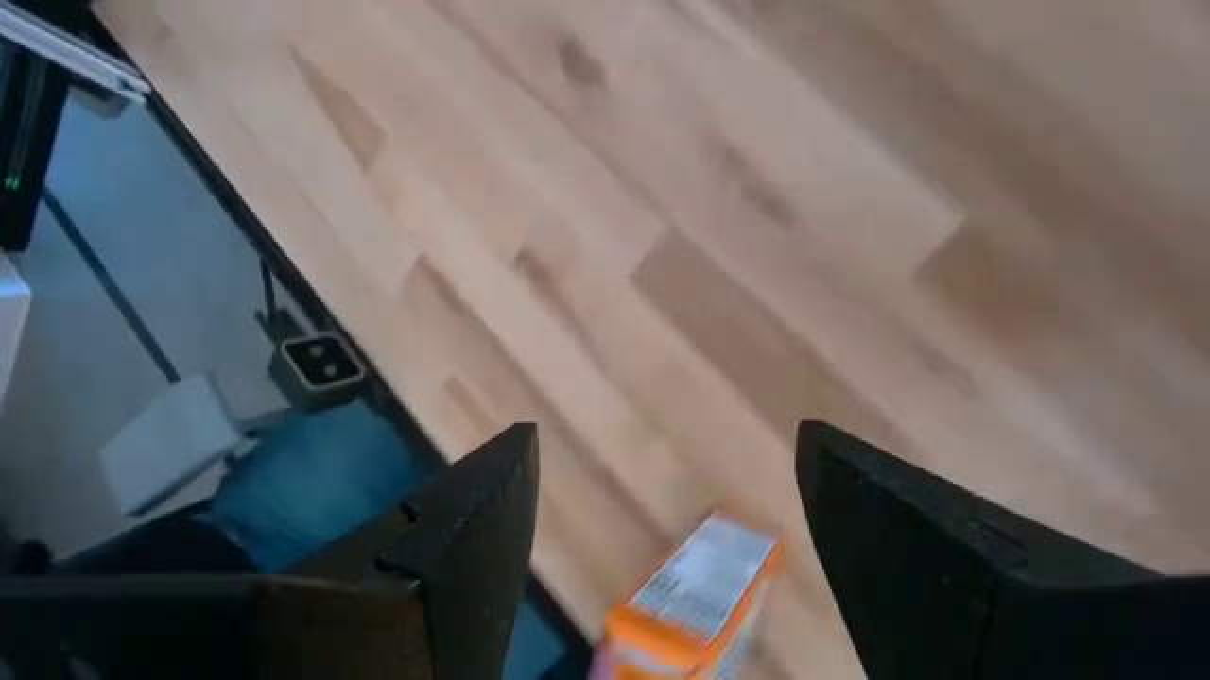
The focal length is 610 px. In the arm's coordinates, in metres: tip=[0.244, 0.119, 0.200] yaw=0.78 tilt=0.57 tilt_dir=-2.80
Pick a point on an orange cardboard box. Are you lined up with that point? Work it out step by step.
Orange cardboard box: at (683, 626)
Going straight down, the gripper lands at: (860, 332)
Error right in the image ≈ -0.043 m
Error up in the image ≈ -0.104 m
Image right, in the arm's axes = (cos(yaw), sin(yaw)) = (cos(0.78), sin(0.78)) = (0.711, 0.703)
Image up, in the arm's axes = (-sin(yaw), cos(yaw)) = (-0.703, 0.711)
Move = error right × image right + error up × image up = -0.043 × (0.711, 0.703) + (-0.104) × (-0.703, 0.711) = (0.043, -0.104) m
Target = tip + move = (0.244, 0.119) + (0.043, -0.104) = (0.287, 0.015) m
Length of the move = √(0.043² + (-0.104)²) = 0.113 m
Lined up (within 0.02 m)? 0.113 ≥ 0.02, so no
